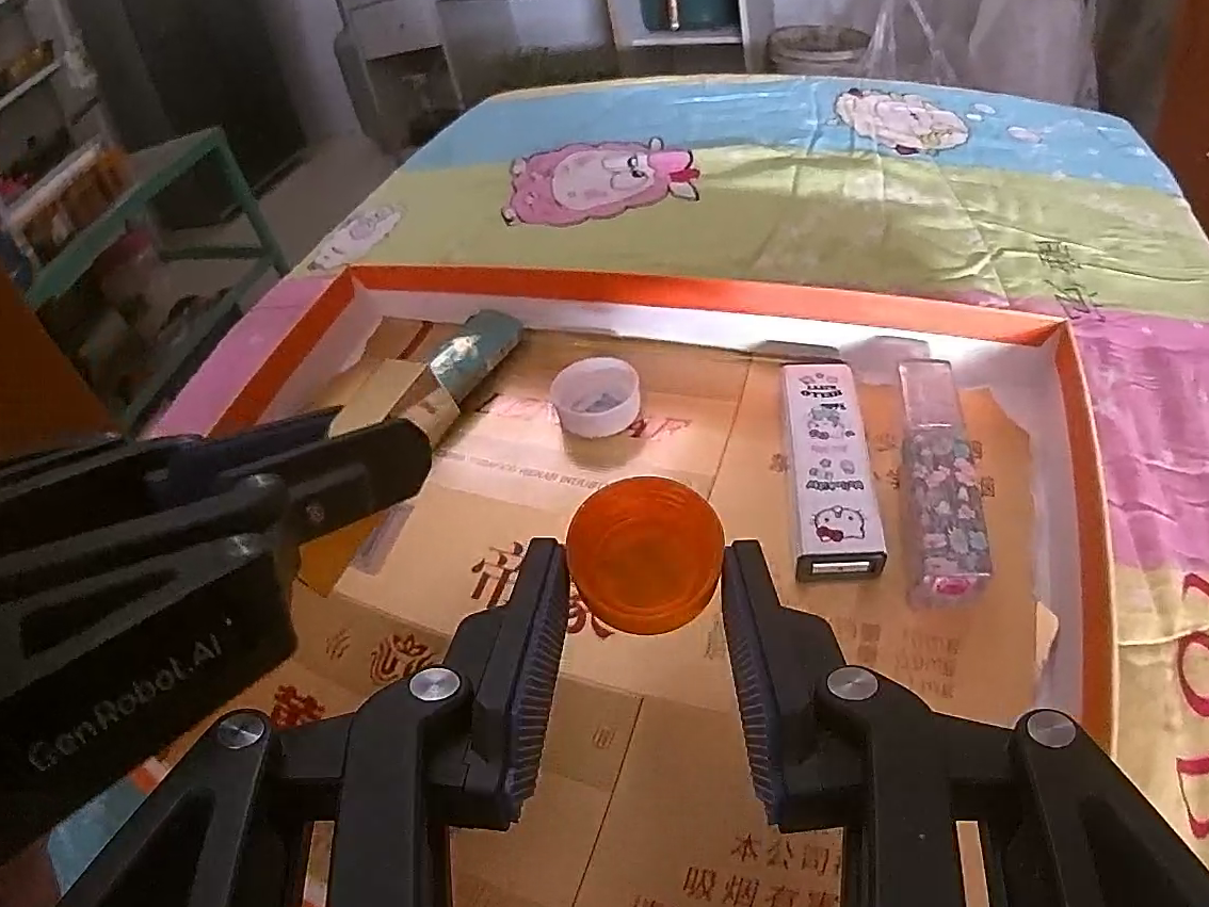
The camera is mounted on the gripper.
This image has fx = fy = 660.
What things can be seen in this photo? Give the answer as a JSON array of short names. ["black robot gripper", "orange round cap", "white round cap", "narrow Hello Kitty box", "clear pink tube with a floral pattern", "teal and tan tube-like item", "shallow orange-edged box", "cardboard lining", "cartoon sheep tablecloth", "green-framed rack"]
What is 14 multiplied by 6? 14 multiplied by 6 is 84.
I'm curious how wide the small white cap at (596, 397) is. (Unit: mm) 31
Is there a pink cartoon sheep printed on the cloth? Yes, a pink cartoon sheep is printed on the cloth.
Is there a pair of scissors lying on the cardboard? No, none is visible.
